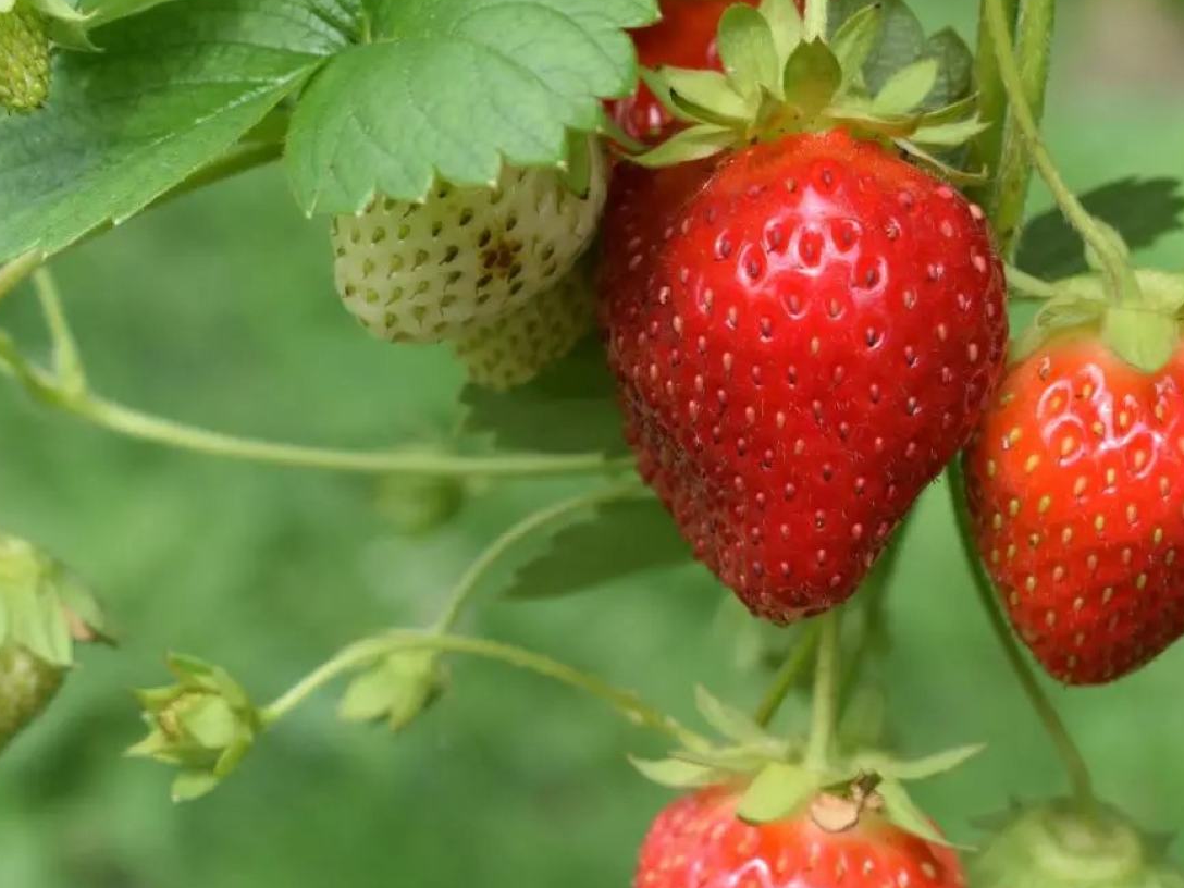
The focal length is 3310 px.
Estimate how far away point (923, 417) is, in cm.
28.3
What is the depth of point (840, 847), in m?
0.31
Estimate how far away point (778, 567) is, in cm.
28.9
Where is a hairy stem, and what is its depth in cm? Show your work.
Position in the image: (489, 653)
Endpoints: (266, 706), (695, 735)
Size in pixels = √((695 - 266)² + (735 - 706)²) = 430 px
Actual size ≈ 4.3 cm
Depth = focal length · actual size / size in pixels = 3310 · 4.3 / 430 = 33.1 cm
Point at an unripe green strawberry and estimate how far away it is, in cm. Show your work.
Position in the image: (464, 250)
Endpoints: (338, 292), (602, 204)
Size in pixels = √((602 - 338)² + (292 - 204)²) = 278 px
Actual size ≈ 2.4 cm
Depth = focal length · actual size / size in pixels = 3310 · 2.4 / 278 = 28.6 cm
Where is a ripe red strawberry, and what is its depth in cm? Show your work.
Position in the image: (803, 360)
Endpoints: (748, 604), (860, 139)
Size in pixels = √((860 - 748)² + (604 - 139)²) = 478 px
Actual size ≈ 4.1 cm
Depth = focal length · actual size / size in pixels = 3310 · 4.1 / 478 = 28.4 cm
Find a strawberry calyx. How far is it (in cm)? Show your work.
Position in the image: (809, 88)
Endpoints: (645, 78), (974, 97)
Size in pixels = √((974 - 645)² + (97 - 78)²) = 330 px
Actual size ≈ 2.8 cm
Depth = focal length · actual size / size in pixels = 3310 · 2.8 / 330 = 28.1 cm
